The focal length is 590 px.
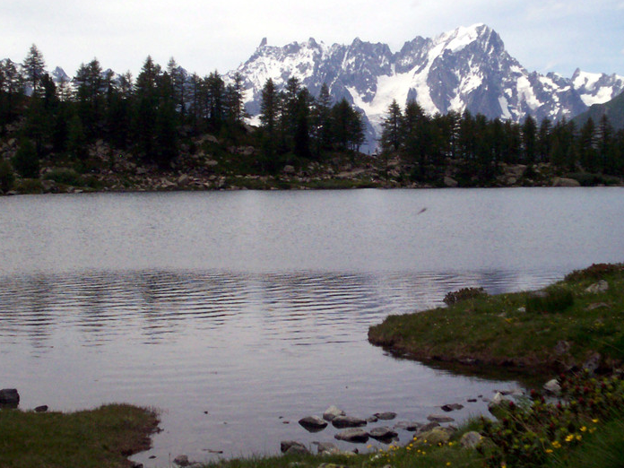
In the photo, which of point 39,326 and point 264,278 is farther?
point 264,278

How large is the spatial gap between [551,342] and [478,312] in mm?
4999

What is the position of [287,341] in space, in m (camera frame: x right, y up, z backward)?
(-1.17, -5.11, -28.14)

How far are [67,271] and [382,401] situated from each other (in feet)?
117

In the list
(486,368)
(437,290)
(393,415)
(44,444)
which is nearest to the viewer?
(44,444)

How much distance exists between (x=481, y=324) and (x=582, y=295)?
4.76 m

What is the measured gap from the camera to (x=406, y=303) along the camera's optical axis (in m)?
34.9

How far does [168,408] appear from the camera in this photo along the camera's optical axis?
2031cm

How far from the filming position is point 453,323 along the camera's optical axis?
2726cm

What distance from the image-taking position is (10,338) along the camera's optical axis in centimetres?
2923

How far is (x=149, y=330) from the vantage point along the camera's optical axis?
30.6 meters

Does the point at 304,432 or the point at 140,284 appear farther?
the point at 140,284

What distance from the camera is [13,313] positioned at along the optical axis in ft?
113

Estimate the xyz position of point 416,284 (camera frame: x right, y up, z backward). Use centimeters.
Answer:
(723, -351, -4057)

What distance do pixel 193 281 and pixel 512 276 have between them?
23.1 metres

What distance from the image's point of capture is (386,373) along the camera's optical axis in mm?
23528

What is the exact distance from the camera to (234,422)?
18.9m

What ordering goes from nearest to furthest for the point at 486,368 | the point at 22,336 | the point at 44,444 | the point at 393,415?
the point at 44,444 < the point at 393,415 < the point at 486,368 < the point at 22,336

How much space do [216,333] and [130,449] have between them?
12.7 meters

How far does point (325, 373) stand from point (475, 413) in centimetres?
692

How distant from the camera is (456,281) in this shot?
135 feet

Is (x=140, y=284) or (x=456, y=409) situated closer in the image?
(x=456, y=409)

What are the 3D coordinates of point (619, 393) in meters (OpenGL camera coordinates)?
(4.69, -2.42, -8.88)
